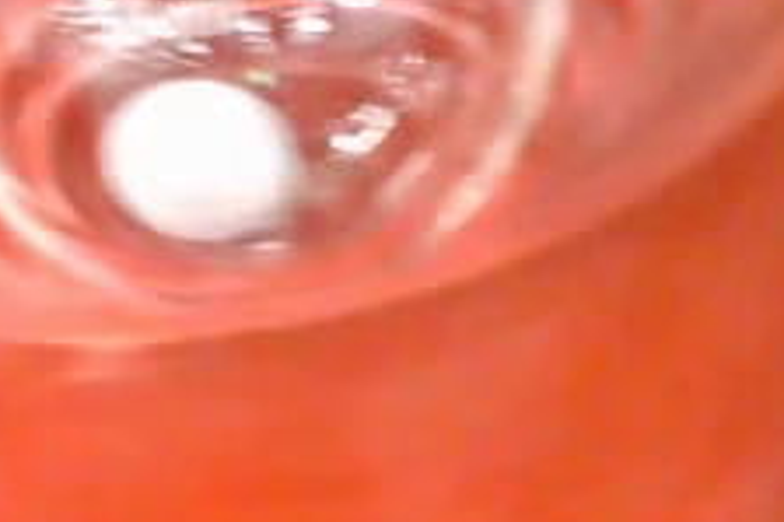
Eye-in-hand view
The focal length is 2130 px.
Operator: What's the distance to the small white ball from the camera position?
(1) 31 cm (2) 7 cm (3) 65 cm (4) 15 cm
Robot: 4
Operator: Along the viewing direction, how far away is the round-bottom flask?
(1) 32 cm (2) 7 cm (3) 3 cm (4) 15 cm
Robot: 4
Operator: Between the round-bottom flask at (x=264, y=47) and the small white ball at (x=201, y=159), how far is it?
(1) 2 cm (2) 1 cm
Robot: 2
